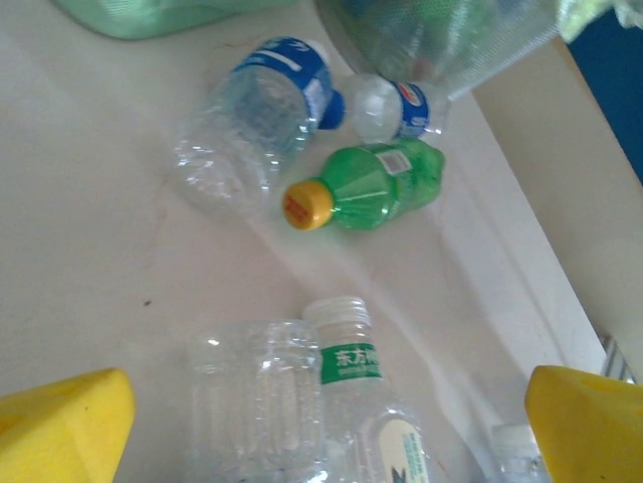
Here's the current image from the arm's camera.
Query: If I slice the image with a vertical cut through the gripper, which piece, right or left, would not contain the white-capped bottle at pixel <385, 110>?
Result: left
Query: If you pan a magnifier upward starting at the photo's bottom edge, which of the white-capped bottle at pixel <385, 110> or the small bottle at pixel <367, 185> does it pass over first?
Result: the small bottle
